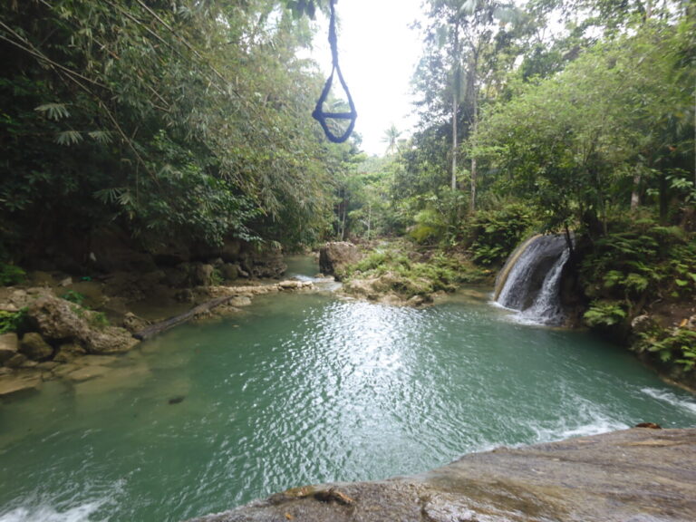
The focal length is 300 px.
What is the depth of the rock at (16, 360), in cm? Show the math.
Edges: (5, 366), (24, 355)
Real size ≈ 35.1 cm
Size in pixels = √((24 − 5)² + (366 − 355)²) = 22 px
Depth = focal length × real size / size in pixels = 300 × 35.1 / 22 = 478.6 cm
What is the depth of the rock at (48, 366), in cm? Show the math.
Edges: (36, 366), (60, 364)
Real size ≈ 38.3 cm
Size in pixels = √((60 − 36)² + (366 − 364)²) = 24 px
Depth = focal length × real size / size in pixels = 300 × 38.3 / 24 = 478.8 cm
